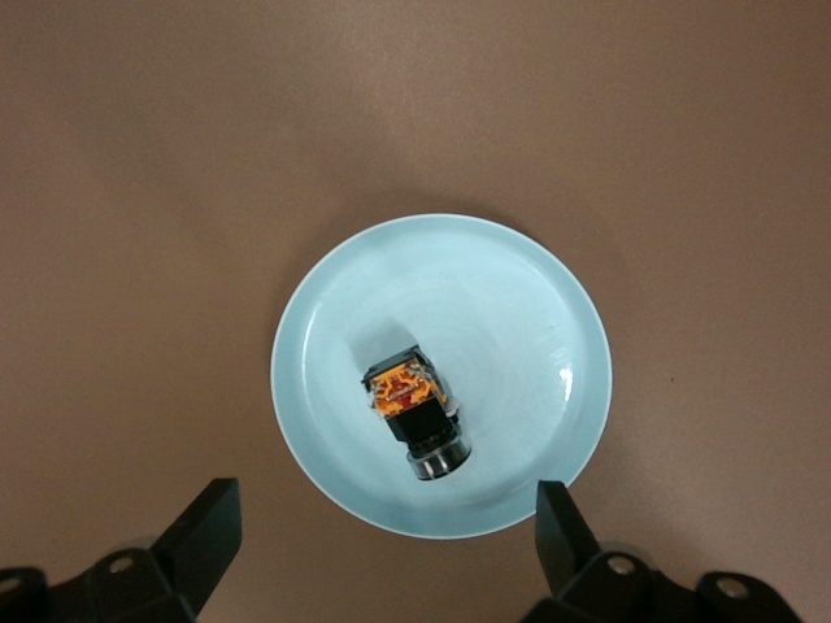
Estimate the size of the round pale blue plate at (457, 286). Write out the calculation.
Actual span ≈ 18.4 cm
Edges: (272, 376), (610, 376)
Span in pixels = 610 - 272 = 338 px
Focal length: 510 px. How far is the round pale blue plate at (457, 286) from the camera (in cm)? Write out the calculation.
Distance = focal length × actual span / span in pixels = 510 × 18.4 / 338 = 27.8 cm
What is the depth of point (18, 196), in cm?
28.5
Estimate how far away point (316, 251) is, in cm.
28.3
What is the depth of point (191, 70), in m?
0.267
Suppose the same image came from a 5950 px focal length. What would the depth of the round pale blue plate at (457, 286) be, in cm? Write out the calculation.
Distance = focal length × actual span / span in pixels = 5950 × 18.4 / 338 = 323.9 cm
